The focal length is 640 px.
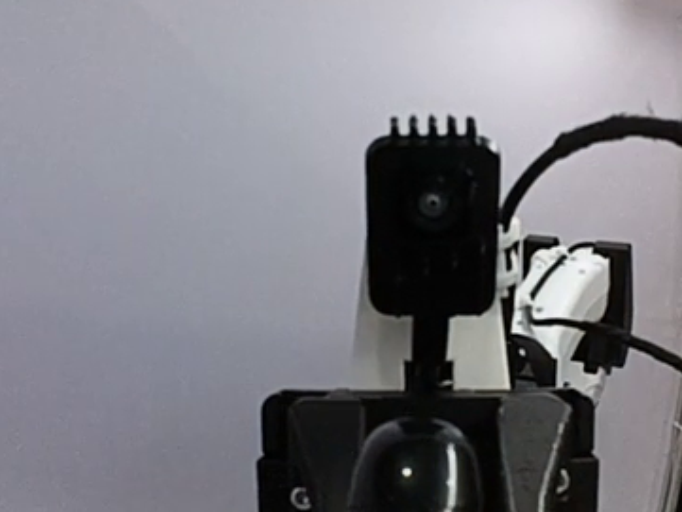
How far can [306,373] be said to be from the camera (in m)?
0.70

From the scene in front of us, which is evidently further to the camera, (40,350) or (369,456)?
(40,350)

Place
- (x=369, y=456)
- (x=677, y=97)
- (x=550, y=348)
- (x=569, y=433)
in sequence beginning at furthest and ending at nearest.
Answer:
(x=677, y=97) → (x=550, y=348) → (x=569, y=433) → (x=369, y=456)

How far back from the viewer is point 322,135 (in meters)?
0.69

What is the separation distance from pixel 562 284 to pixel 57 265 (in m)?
0.57

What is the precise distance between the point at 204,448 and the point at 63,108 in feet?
1.43

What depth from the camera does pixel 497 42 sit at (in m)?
0.68

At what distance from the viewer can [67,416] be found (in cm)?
72.2

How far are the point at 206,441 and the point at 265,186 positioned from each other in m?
0.30

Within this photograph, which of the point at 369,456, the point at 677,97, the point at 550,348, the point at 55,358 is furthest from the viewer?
the point at 55,358

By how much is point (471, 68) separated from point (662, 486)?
0.56 metres

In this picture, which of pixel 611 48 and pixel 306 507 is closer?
pixel 306 507

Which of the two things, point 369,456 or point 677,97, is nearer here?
point 369,456

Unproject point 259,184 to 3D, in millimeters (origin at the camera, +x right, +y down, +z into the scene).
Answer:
(-90, -79, 699)

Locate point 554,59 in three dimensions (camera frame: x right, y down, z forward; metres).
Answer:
(0.242, -0.225, 0.675)

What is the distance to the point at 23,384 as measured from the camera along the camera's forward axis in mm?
723

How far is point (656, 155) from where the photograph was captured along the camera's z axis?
67.0 cm

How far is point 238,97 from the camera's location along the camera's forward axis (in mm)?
697

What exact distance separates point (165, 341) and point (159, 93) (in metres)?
0.28

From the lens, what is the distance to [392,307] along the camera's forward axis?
179 mm

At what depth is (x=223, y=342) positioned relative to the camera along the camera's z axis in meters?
0.71

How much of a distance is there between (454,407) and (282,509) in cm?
6.2

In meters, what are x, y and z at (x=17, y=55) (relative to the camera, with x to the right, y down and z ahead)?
(-0.413, -0.246, 0.709)
